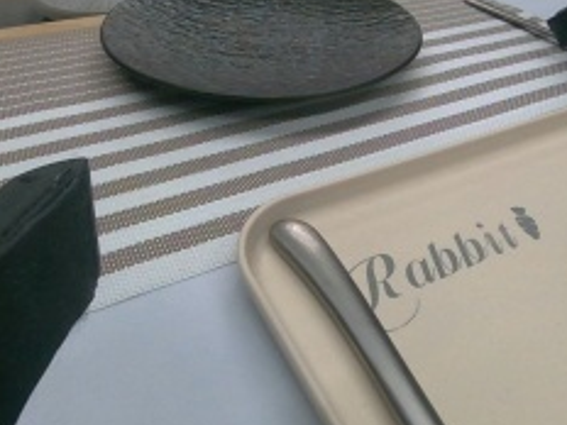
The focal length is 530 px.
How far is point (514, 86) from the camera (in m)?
0.334
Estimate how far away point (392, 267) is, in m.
0.202
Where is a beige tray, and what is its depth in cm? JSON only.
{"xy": [531, 365], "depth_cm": 16.8}
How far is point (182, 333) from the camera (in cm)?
17.7
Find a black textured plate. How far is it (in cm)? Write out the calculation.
Location: (240, 35)
Edge pixels: (101, 36), (421, 36)
Apparent size = 421 - 101 = 320 px
Physical size ≈ 19.7 cm
Depth = focal length * physical size / apparent size = 530 * 19.7 / 320 = 32.6 cm
